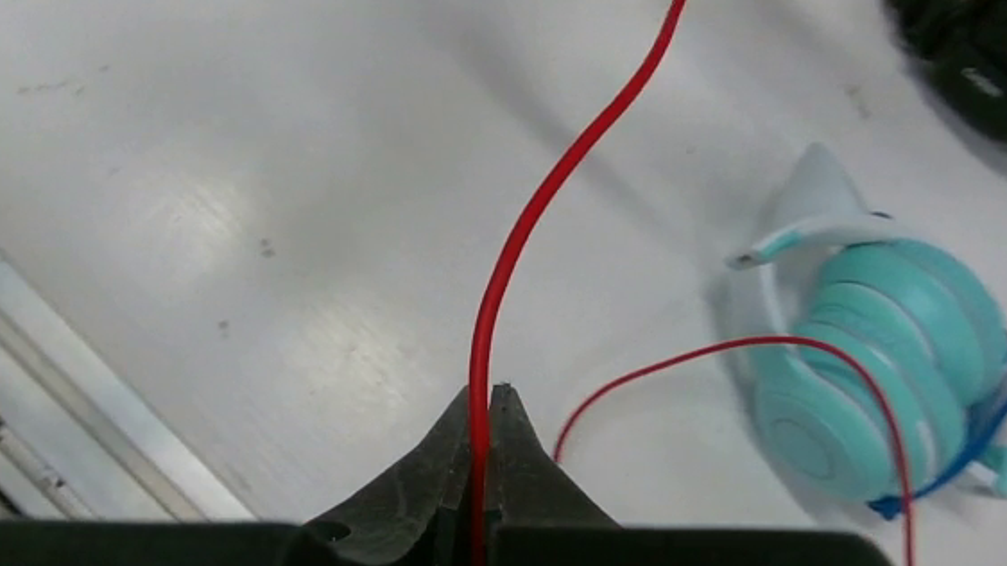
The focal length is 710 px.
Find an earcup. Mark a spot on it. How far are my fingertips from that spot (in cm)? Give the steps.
Where the fingertips would meet: pixel (487, 404), depth ~ 14.9 cm
Earcup: pixel (903, 274), depth ~ 30.5 cm
Forward = object depth - fingertip depth = 30.5 - 14.9 = 15.6 cm
Right of the fingertips ~ 17.6 cm
Down from the fingertips ~ -3.6 cm
Distance = sqrt(forward**2 + right**2 + down**2) = sqrt(15.6**2 + 17.6**2 + (-3.6)**2) = 23.8 cm
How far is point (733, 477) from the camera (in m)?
0.339
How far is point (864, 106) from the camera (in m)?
0.406
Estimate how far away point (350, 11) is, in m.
0.360
